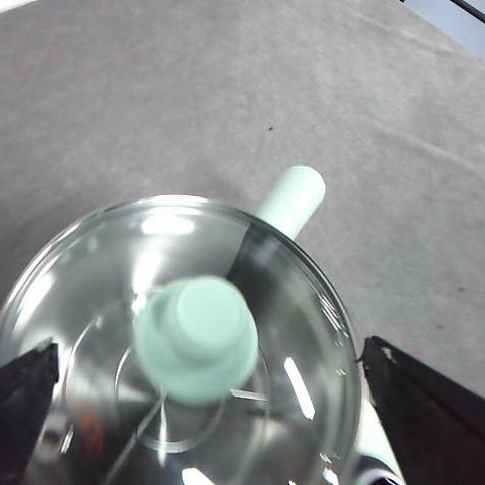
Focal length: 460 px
Project the fingertip-to-lid vector onto the approach axis: how long is it in inches?
Answer: Approx. 1.5 inches
Along the direction of approach, how far does the knob lie ahead of the tips in inches?
Answer: Approx. 1.4 inches
The lid right of the gripper? Write 1 for yes and 0 for no.
Answer: 0
Within 0.3 inches, is the end effector aimed at the knob? Write 1 for yes and 0 for no.
Answer: 0
